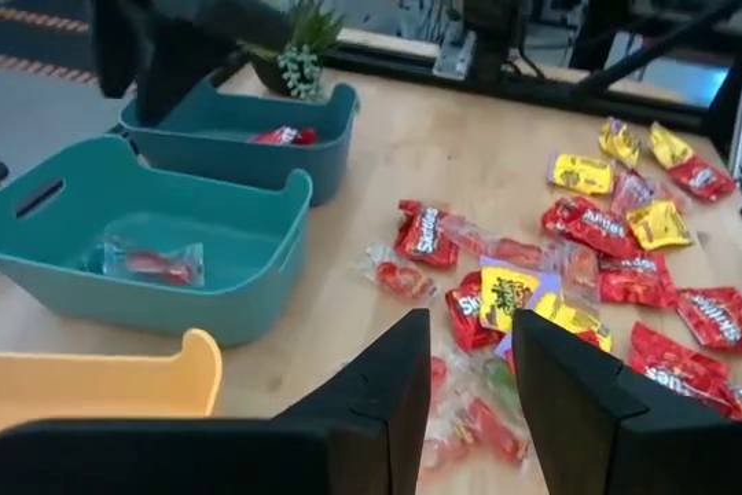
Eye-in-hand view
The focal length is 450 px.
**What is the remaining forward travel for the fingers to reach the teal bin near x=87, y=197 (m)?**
0.264

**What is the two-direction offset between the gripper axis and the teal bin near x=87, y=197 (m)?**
left by 0.304; down by 0.027

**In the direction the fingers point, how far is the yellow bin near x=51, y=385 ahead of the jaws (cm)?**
12.7

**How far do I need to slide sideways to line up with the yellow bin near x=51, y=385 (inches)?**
left by 9.7

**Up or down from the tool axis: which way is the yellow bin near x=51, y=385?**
down

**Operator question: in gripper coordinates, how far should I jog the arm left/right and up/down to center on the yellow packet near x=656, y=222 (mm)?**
right by 226; down by 79

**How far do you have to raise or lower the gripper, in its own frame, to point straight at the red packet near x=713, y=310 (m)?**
down by 0.132

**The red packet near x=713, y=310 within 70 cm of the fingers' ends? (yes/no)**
Yes.

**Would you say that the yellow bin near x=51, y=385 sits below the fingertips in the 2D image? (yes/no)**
Yes.

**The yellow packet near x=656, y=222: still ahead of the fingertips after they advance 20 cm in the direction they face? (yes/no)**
Yes.

